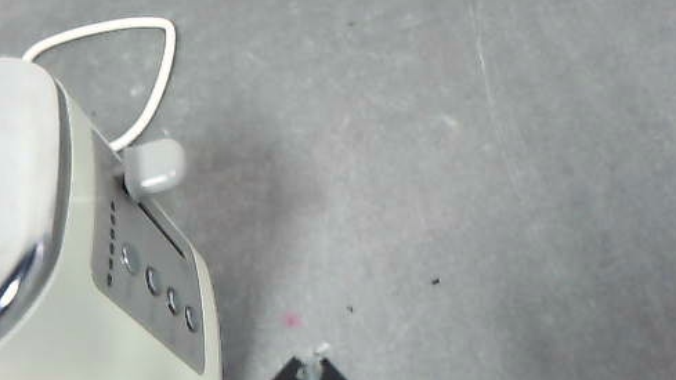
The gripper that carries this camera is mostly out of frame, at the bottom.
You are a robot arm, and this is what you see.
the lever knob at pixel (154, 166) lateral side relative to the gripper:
left
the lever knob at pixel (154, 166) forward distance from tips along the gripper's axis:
15.8 cm
